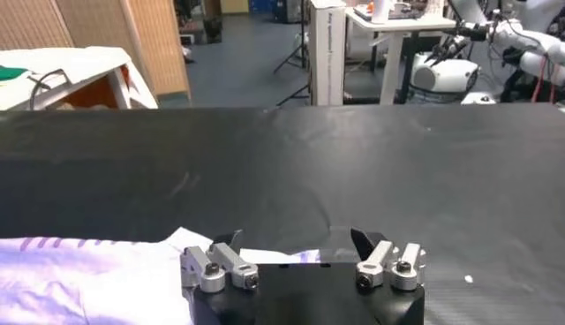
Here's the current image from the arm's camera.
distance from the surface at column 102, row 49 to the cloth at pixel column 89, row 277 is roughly 1106 mm
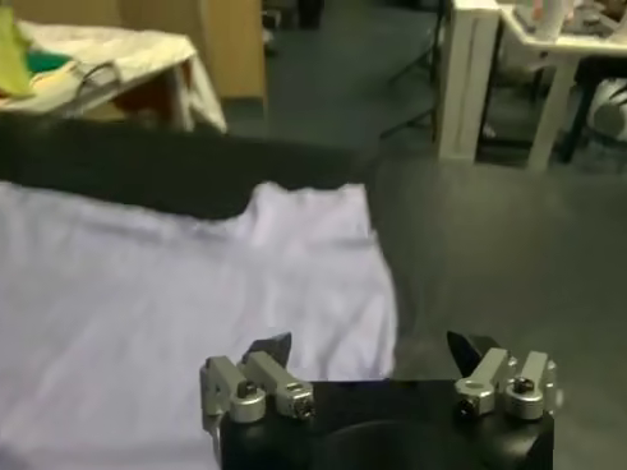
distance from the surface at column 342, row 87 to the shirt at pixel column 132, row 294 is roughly 3055 mm
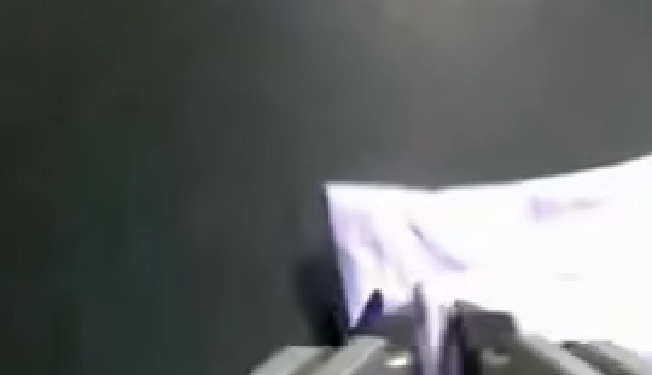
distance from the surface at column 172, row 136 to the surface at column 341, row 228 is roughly 106 mm
